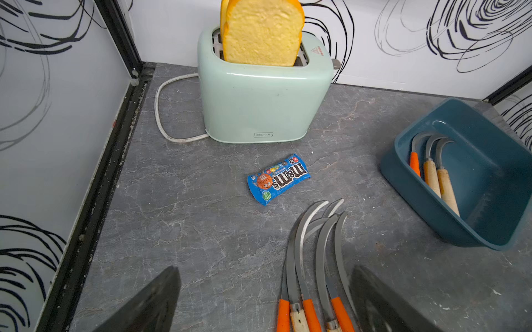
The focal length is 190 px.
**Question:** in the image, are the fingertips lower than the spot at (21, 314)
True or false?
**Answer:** False.

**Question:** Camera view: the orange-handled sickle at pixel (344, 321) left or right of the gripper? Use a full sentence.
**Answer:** To center on the orange-handled sickle at pixel (344, 321), the arm must translate right.

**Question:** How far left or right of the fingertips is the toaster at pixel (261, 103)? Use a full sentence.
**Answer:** To be in line with the toaster at pixel (261, 103), the fingertips should slide 0.2 in to the left.

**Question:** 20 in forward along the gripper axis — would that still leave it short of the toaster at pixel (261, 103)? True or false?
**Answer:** False.

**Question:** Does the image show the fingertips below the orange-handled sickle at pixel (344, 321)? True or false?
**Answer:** False.

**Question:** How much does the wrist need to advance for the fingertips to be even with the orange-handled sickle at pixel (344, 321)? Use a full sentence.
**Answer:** For the fingertips to be even with the orange-handled sickle at pixel (344, 321), the arm must advance 3.4 in.

